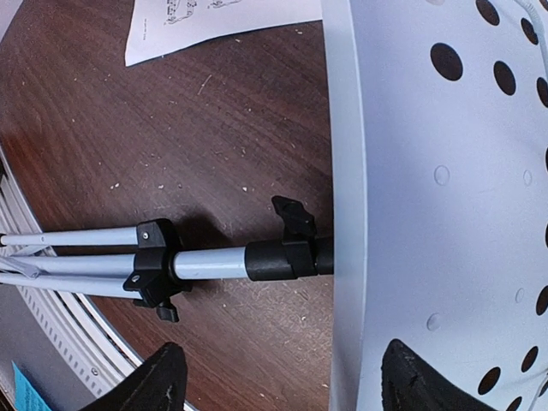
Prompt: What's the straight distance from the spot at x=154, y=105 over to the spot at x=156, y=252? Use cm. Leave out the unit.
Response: 12.5

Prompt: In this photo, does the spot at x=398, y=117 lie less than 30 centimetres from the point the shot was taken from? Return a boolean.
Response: true

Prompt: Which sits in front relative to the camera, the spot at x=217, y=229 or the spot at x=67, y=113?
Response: spot at x=217, y=229

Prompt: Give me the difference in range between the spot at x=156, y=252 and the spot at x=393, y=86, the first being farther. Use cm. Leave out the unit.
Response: 7.2

